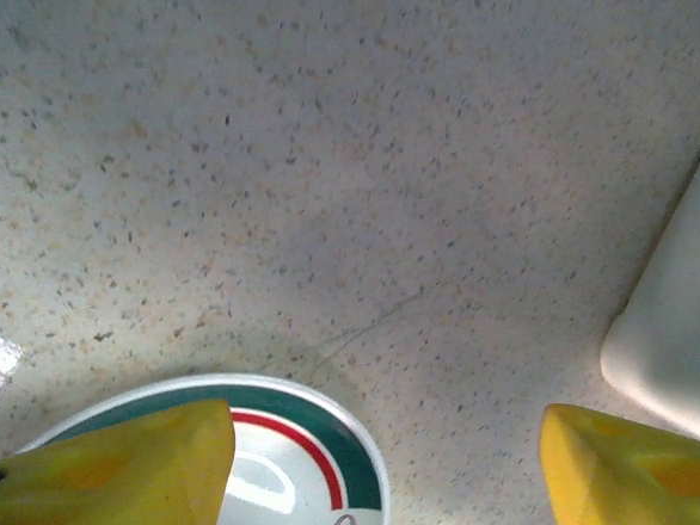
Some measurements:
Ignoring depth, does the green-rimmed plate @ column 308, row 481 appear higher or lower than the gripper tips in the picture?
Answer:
lower
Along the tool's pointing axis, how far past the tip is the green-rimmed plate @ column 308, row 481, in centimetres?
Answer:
8.0 centimetres
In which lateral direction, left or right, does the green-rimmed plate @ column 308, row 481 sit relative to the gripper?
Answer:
left
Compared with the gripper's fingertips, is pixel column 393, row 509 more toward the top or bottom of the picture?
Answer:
bottom
